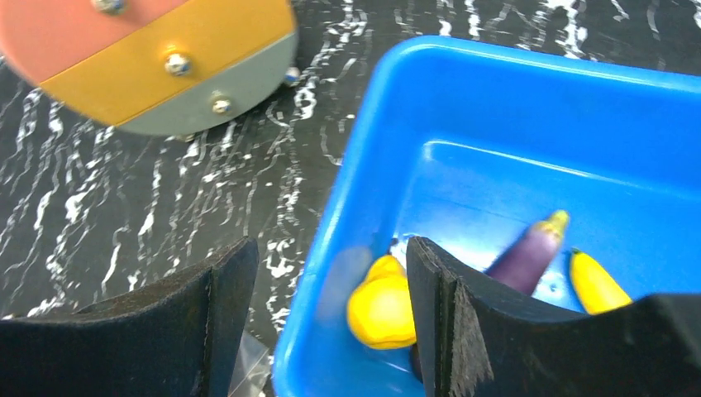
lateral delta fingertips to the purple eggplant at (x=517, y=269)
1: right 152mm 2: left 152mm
1: right 152mm
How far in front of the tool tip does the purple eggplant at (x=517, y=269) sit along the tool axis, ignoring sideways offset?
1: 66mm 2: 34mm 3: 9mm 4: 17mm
1: 66mm
